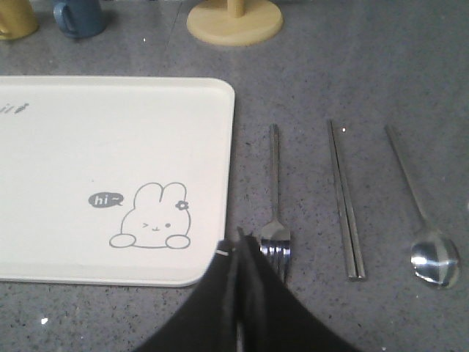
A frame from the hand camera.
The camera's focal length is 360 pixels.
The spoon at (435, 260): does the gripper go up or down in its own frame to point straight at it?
down

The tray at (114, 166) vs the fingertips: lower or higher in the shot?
higher

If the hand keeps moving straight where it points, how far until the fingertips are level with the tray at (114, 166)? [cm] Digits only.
23.7

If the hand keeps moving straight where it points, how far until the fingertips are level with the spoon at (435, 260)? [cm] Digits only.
14.3

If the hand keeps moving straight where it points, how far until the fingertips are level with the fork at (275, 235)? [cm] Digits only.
16.3

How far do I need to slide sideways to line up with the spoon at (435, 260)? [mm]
right: 154

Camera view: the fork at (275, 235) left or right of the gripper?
right

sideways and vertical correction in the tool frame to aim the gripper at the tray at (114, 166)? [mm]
left: 121, then down: 54

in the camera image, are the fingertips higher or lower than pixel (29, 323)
higher

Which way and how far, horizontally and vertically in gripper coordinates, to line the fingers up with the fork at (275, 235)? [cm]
right: 3.2, then down: 8.7

